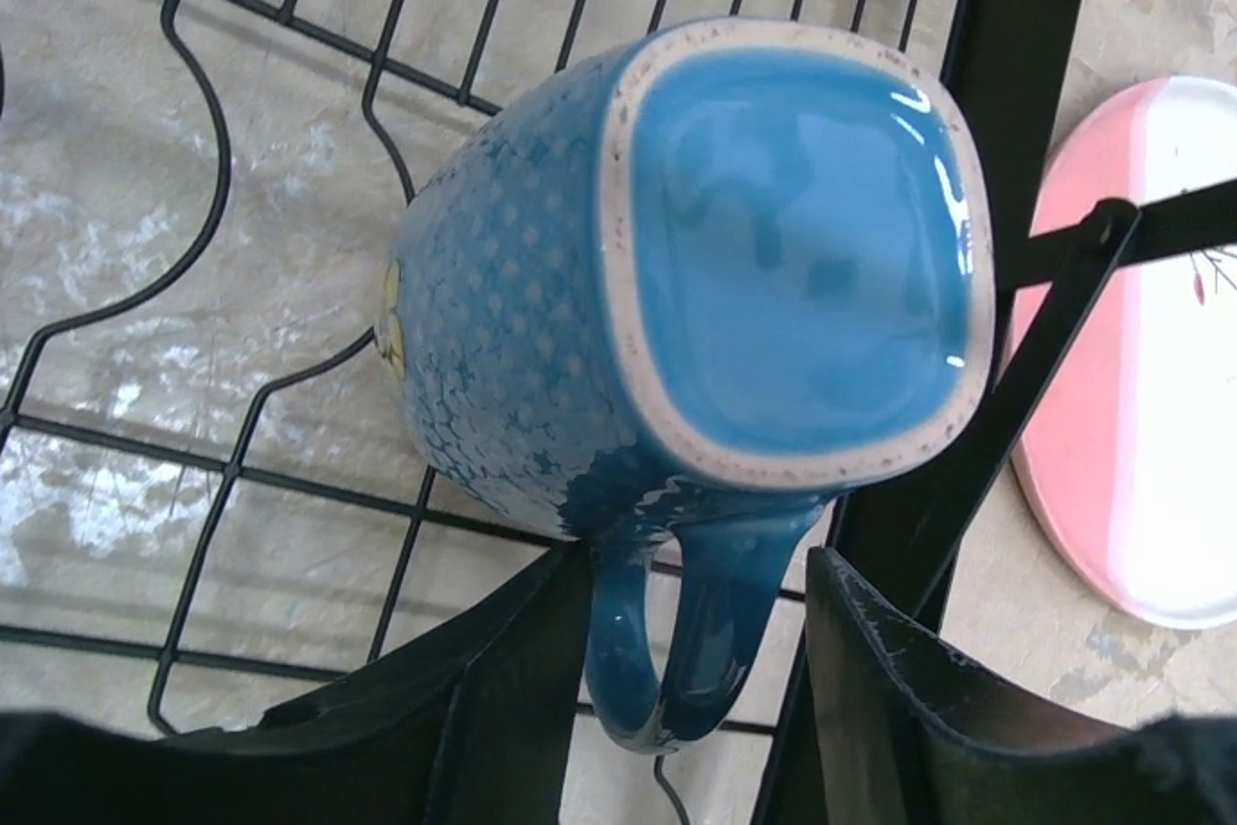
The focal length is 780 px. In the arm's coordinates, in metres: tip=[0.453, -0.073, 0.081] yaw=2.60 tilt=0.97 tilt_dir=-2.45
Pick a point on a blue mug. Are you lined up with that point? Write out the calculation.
Blue mug: at (754, 268)
Where the gripper would land if it went straight down: (696, 561)
Offset right in the image ≈ -0.020 m (as if seen from straight overhead; perspective puts the point's pixel right of the landing spot)
Offset up in the image ≈ 0.039 m
Image right, in the arm's axes = (cos(yaw), sin(yaw)) = (cos(2.60), sin(2.60)) = (-0.857, 0.516)
Image up, in the arm's axes = (-sin(yaw), cos(yaw)) = (-0.516, -0.857)
Move = offset right * image right + offset up * image up = -0.020 * (-0.857, 0.516) + 0.039 * (-0.516, -0.857) = (-0.003, -0.044) m
New position = tip + move = (0.453, -0.073) + (-0.003, -0.044) = (0.450, -0.117) m
Length of the move = sqrt((-0.003)^2 + (-0.044)^2) = 0.044 m
Lined up (within 0.02 m)? 0.044 >= 0.02, so no
